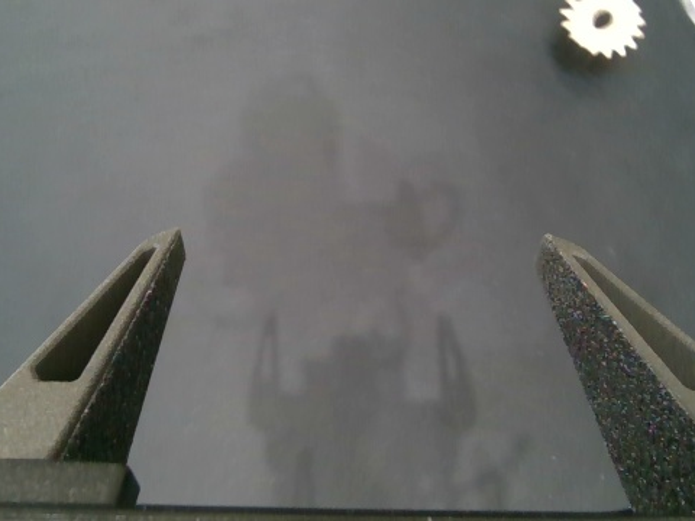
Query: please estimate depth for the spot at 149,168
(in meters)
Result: 0.296 m.
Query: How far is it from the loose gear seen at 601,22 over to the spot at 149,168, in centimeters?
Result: 29.2 cm.
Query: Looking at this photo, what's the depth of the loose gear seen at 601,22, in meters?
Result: 0.288 m.
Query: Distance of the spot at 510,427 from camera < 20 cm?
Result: No.
